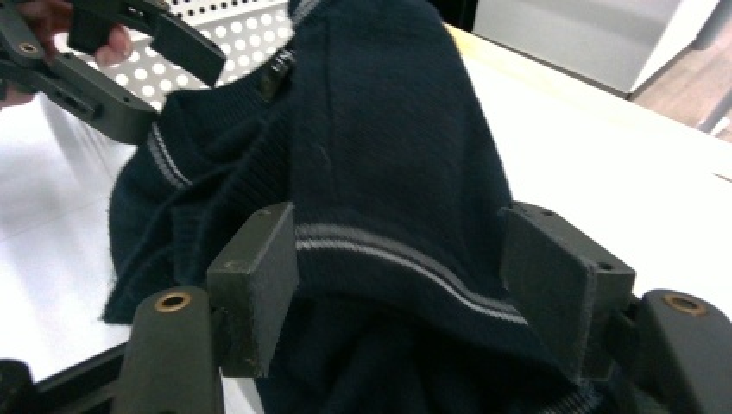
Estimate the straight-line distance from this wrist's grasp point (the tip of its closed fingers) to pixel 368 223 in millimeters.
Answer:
23

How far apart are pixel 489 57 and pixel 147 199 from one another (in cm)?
45.6

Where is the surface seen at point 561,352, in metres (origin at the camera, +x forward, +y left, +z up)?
(0.075, -0.040, -0.029)

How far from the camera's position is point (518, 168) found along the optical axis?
316 millimetres

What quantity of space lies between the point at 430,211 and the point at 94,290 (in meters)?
0.22

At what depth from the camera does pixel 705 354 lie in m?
0.05

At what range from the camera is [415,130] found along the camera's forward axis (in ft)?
0.48

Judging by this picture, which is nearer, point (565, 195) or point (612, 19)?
point (565, 195)

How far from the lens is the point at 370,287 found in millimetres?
127

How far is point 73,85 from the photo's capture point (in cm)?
15.9

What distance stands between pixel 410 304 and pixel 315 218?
1.81 inches

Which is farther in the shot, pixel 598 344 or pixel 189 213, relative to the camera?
pixel 189 213

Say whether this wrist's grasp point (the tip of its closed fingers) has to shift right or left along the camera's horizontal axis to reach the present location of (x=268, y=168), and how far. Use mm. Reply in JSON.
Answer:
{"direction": "left", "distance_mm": 44}

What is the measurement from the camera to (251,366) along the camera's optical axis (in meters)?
0.07

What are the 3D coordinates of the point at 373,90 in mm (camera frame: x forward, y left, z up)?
(147, -4, 46)

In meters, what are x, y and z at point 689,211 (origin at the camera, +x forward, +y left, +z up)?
(0.284, -0.249, -0.003)

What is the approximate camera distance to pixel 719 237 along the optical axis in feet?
0.88

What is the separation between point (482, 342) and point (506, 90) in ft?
1.09

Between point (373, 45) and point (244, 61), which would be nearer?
point (373, 45)

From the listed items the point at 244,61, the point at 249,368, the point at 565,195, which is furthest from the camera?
the point at 244,61

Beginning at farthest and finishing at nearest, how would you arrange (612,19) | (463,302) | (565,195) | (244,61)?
(612,19) → (244,61) → (565,195) → (463,302)

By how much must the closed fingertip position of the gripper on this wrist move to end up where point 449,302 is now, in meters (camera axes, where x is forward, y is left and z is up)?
(0.024, -0.022, -0.027)

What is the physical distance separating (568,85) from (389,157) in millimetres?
407

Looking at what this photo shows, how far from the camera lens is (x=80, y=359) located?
207mm

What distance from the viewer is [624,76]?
57.70 inches

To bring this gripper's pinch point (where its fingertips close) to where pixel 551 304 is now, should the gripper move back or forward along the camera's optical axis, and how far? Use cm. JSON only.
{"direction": "back", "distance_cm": 3.3}

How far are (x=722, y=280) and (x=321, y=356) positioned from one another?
27.2 cm
